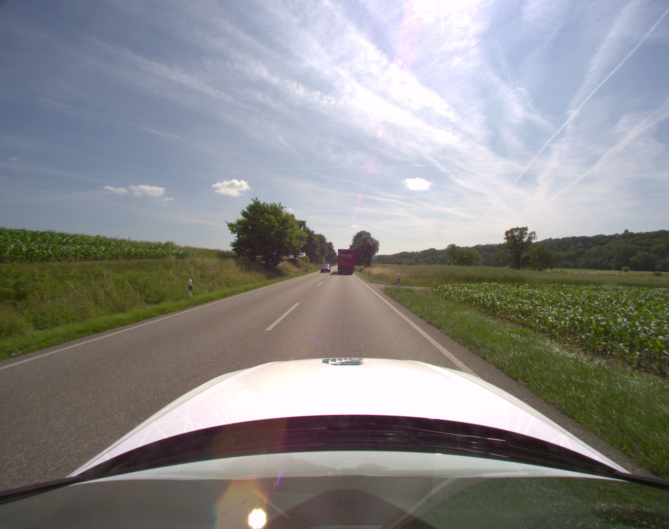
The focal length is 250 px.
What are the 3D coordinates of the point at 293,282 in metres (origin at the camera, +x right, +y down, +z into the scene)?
(-3.92, 1.67, 21.23)

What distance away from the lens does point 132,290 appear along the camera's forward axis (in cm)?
1045

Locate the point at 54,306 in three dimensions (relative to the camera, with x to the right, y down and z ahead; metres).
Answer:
(-8.21, 1.25, 7.21)

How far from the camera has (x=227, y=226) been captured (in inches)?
1203

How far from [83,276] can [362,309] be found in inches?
430

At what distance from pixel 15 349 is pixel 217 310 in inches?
173

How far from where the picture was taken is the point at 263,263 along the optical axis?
1498 inches

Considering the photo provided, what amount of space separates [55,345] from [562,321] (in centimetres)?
1166

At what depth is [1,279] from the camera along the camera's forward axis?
24.5ft

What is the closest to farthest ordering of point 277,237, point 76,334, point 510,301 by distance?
1. point 76,334
2. point 510,301
3. point 277,237

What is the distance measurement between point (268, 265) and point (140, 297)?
2318 centimetres

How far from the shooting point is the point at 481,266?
2552 cm

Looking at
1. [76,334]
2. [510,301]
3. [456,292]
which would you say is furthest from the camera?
[456,292]

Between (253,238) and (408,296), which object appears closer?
(408,296)

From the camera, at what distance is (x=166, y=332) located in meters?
5.90

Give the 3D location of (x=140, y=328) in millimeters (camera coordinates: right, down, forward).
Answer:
(-4941, 1615, 6237)

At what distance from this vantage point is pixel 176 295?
11.9 m

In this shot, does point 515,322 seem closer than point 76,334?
No

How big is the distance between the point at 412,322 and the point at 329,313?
8.38 ft

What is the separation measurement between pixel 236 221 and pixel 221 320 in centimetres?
2679

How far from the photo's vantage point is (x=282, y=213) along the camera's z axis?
29.8 m

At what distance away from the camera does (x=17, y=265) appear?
363 inches

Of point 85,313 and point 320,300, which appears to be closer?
point 85,313
